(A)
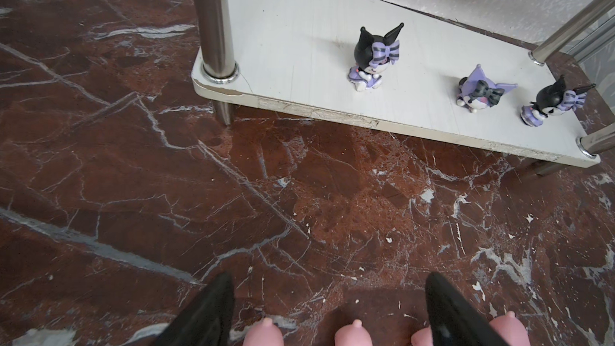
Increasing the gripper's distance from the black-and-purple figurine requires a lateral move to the left.
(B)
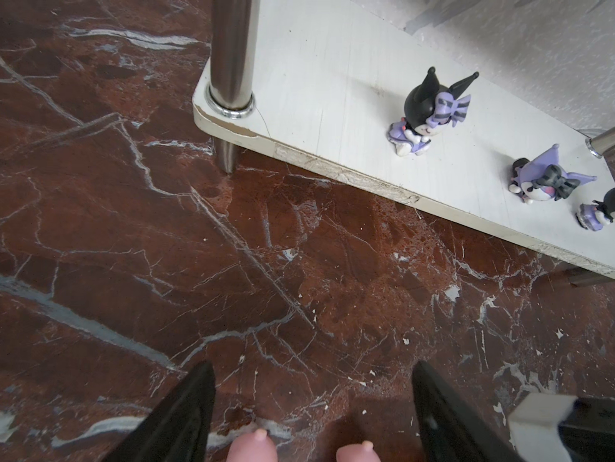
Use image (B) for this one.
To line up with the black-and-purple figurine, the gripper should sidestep right.
